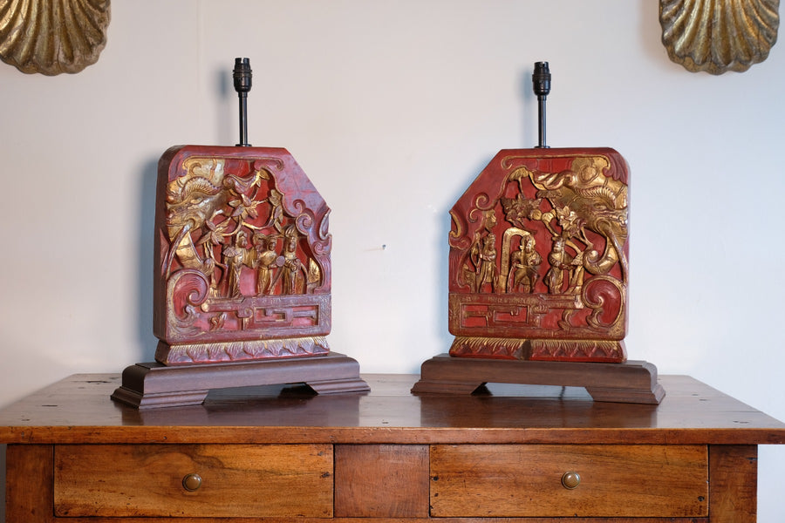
**Question:** How long is the table drawer at (x=193, y=481) please, in m? Answer in JSON.
**Answer:** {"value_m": 0.42}

